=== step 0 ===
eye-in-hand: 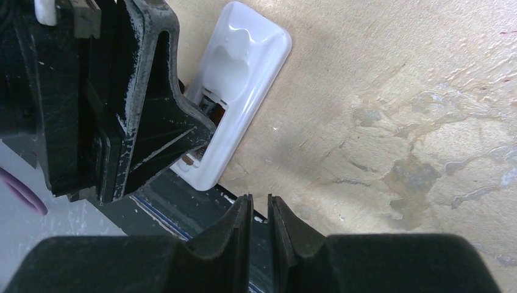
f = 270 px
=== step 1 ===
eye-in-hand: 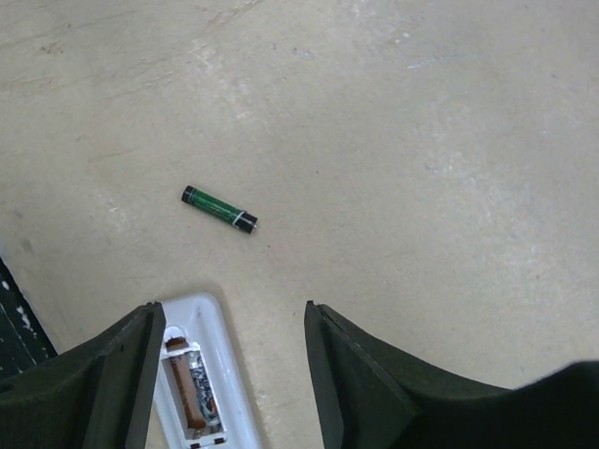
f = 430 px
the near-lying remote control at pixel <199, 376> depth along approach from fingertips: 1.4 centimeters
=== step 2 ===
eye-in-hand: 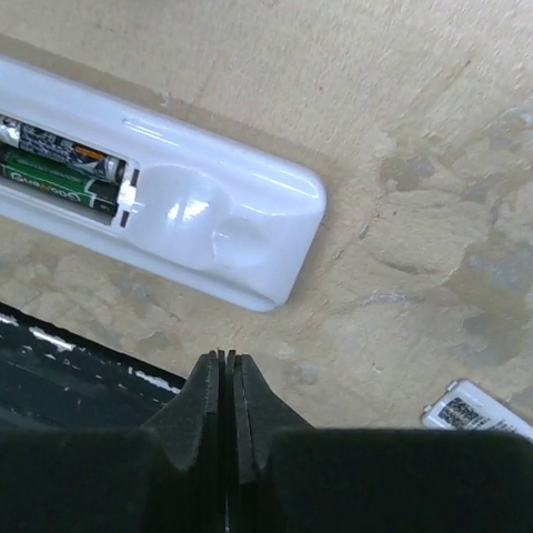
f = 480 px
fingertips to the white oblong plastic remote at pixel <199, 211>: 4.5 centimeters
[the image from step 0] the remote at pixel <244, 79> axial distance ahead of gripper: 6.1 centimeters
